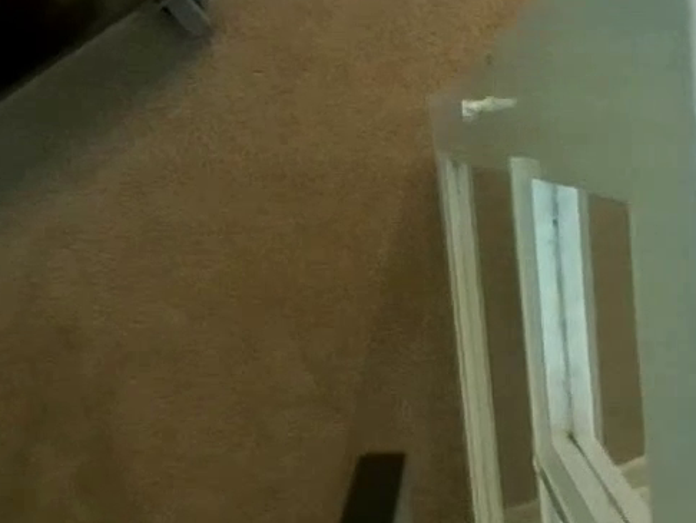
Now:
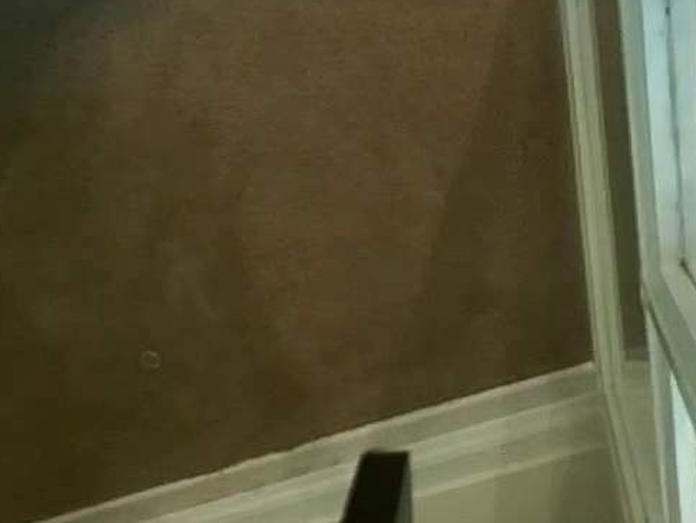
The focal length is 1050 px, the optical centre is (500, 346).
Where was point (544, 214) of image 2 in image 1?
[412, 388]
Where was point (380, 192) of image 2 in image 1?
[251, 381]
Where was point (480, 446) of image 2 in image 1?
out of view
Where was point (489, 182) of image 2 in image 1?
[356, 363]
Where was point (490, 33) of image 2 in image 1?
[346, 226]
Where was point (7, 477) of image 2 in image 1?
out of view
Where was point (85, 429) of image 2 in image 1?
out of view
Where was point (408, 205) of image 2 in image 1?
[280, 391]
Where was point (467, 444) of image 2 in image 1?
out of view
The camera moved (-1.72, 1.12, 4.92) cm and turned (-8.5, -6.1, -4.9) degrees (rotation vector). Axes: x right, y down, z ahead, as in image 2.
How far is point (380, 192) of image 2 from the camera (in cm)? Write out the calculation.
Same point in image 1: (251, 381)
Lens distortion: small
Corrected for the turn = (251, 381) rotated by (8.5, 6.1, 4.9) degrees = (370, 209)
Shift in y = 209 − 192 = 17 px
Pixels from centre = 209 − 346 = -137 px
Depth = (focal length × move down − pixels from centre × move ahead) ÷ shift = (1050 × 1.12 − (-137) × 4.92) ÷ 17 = (1176 − (-674.04)) ÷ 17 = 1850.04 ÷ 17 = 108.8 cm
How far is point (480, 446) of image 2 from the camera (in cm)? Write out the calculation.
Same point in image 1: out of view, so can't triangulate
Depth ≈ 111.1 cm
